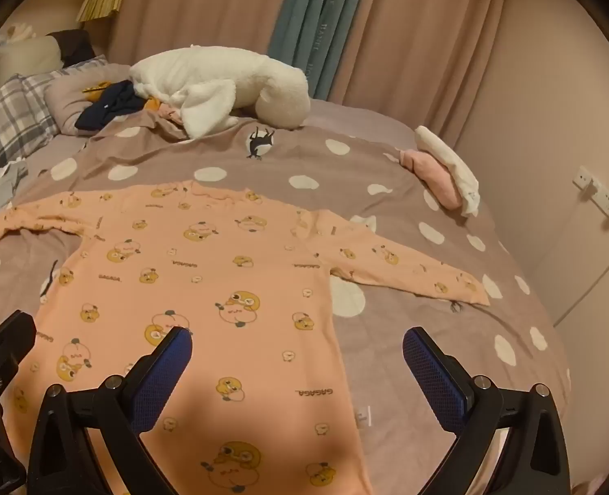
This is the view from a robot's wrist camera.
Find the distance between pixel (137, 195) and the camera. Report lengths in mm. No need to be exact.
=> 340 mm
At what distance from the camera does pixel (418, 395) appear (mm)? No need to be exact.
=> 215 mm
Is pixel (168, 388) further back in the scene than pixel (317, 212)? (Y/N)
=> N
